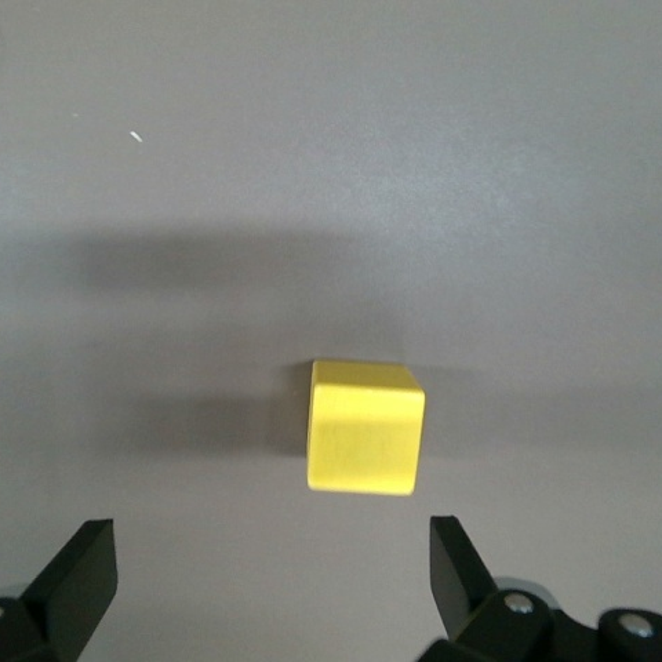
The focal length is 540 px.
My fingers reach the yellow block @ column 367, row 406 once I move 3.8 centimeters right, 1.9 centimeters up and 7.4 centimeters forward.
